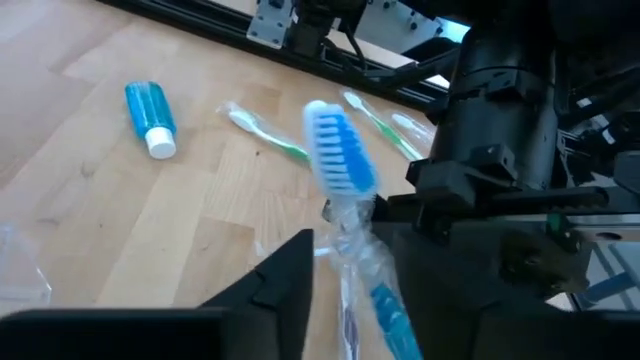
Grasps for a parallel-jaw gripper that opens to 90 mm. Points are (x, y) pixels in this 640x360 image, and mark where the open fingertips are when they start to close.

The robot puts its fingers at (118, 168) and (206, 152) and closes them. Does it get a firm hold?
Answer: No

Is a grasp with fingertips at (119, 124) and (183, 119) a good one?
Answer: Yes

